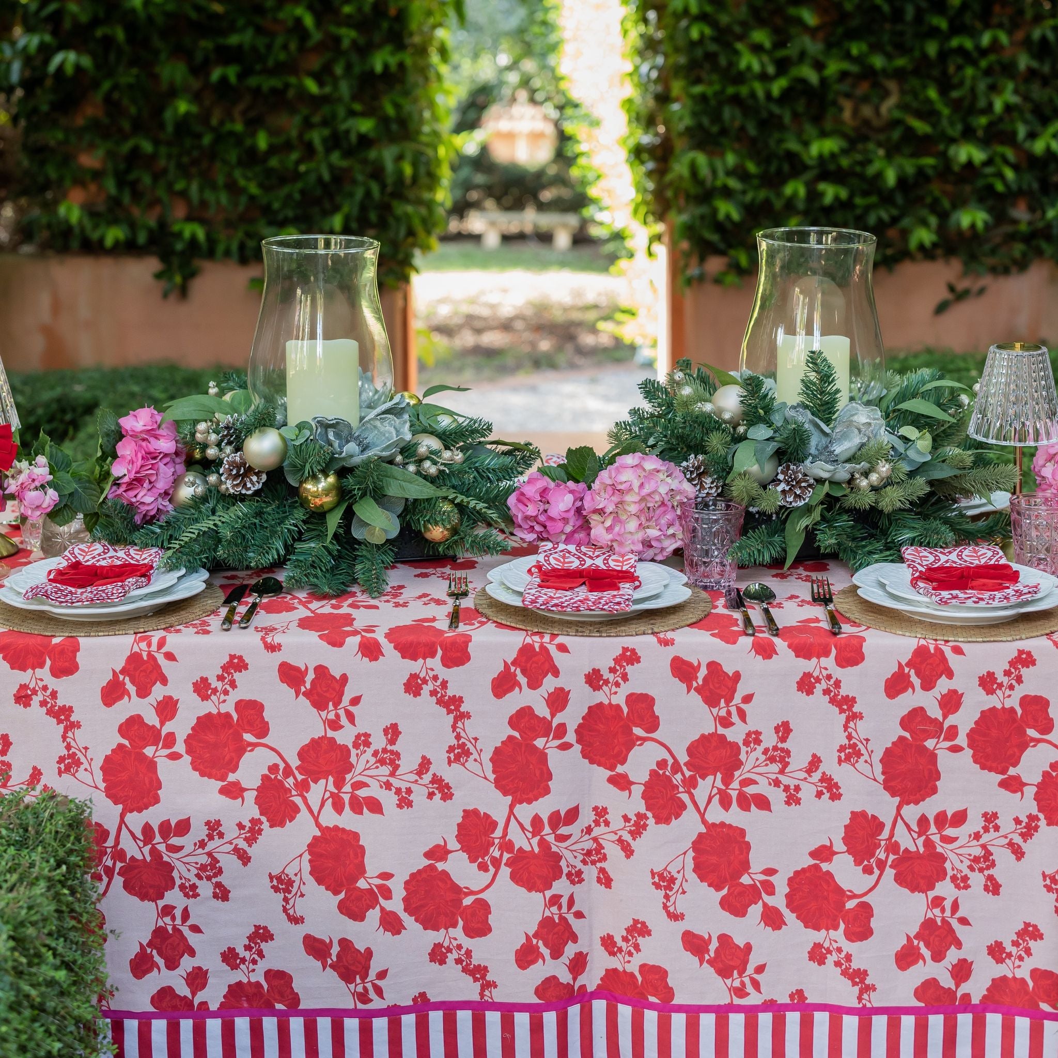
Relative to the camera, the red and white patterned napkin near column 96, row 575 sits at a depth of 306 cm.
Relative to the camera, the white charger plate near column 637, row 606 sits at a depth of 300 cm.
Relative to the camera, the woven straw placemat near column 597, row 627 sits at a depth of 299 cm.
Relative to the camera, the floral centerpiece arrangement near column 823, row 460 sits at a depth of 325 cm.
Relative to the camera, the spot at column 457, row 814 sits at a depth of 296 cm.
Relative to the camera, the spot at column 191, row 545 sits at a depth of 318 cm.
